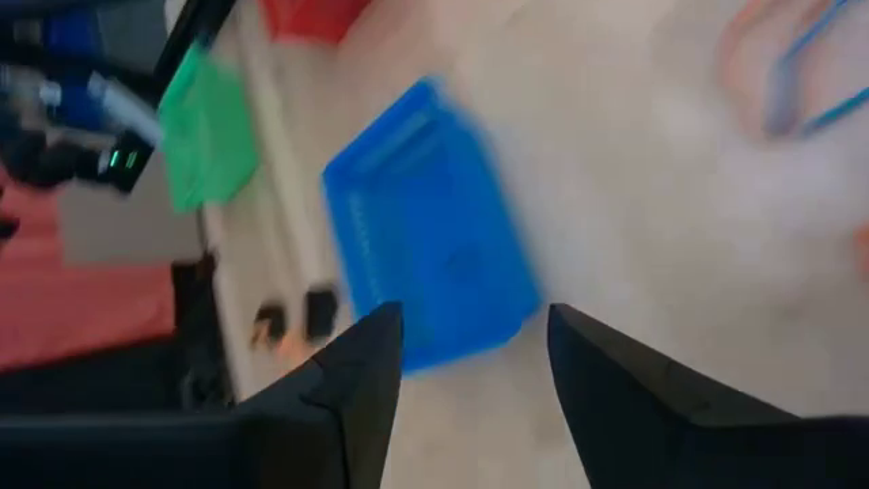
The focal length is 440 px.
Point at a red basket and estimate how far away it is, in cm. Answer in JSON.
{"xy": [312, 19], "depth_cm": 35.3}
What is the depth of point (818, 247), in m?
0.180
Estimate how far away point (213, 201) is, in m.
0.518
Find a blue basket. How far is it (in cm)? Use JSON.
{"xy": [432, 256], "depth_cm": 31.6}
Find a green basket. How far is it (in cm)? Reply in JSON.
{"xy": [209, 109], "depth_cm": 45.5}
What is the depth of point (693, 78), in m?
0.212
